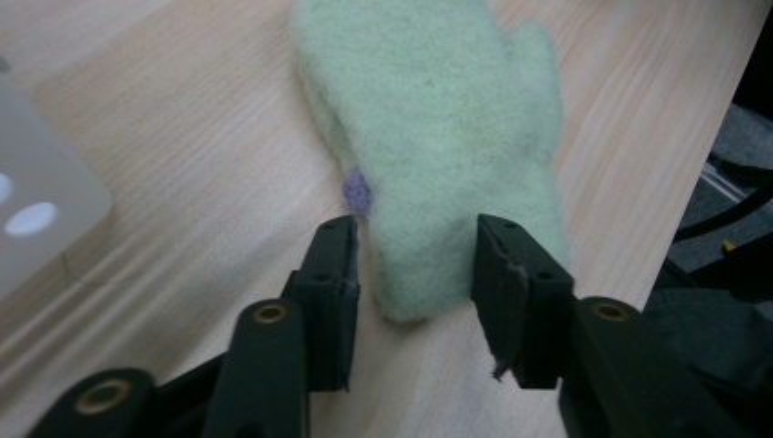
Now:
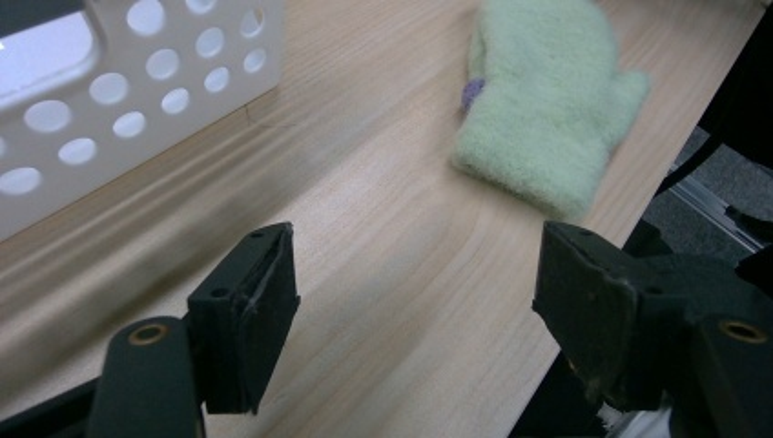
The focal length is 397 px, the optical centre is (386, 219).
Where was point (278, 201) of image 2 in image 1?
hidden
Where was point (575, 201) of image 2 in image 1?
hidden
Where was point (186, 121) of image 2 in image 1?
out of view
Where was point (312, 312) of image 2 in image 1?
out of view
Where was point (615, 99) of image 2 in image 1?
moved
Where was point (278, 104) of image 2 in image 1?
[113, 242]
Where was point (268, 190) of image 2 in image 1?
hidden
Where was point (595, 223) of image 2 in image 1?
hidden
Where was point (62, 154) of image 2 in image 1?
out of view
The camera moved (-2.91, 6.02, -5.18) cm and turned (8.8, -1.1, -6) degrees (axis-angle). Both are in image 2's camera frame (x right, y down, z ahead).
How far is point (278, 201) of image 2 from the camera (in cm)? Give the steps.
In image 1: hidden, so can't triangulate
Depth by eye ≈ 13.9 cm
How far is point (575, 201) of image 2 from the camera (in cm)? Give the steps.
In image 1: hidden, so can't triangulate
Depth by eye ≈ 15.7 cm
